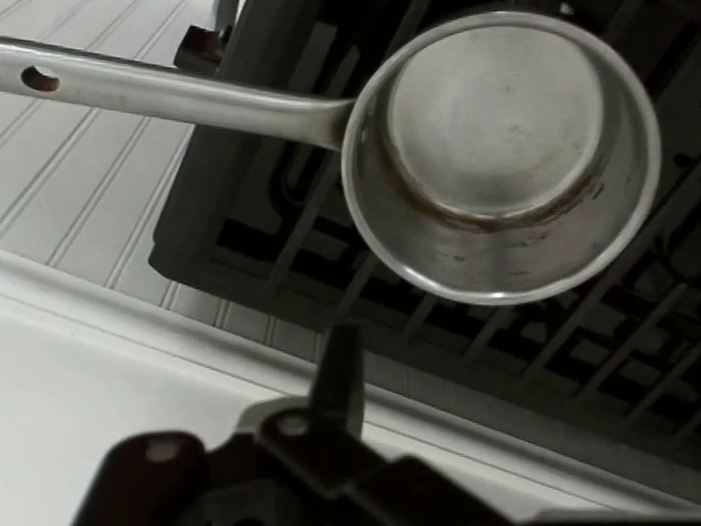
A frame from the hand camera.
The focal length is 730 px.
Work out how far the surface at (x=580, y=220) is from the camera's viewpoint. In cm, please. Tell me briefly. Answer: Depth: 40.8 centimetres.
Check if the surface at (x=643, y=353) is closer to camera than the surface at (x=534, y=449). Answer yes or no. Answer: Yes.
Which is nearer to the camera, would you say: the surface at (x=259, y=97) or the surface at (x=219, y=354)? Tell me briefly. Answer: the surface at (x=259, y=97)
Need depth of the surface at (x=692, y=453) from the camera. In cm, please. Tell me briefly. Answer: Maybe 60.1 centimetres.
